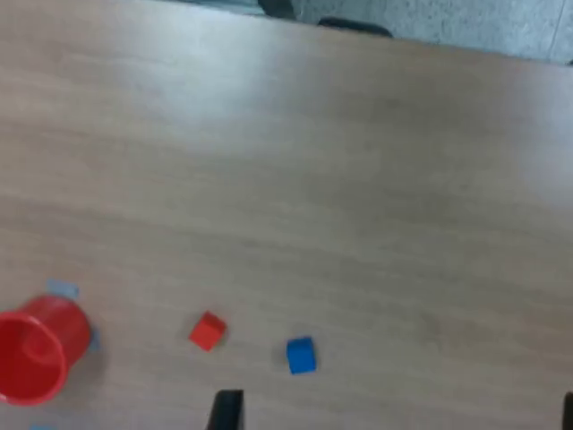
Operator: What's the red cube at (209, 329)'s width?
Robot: About 1.0 in.
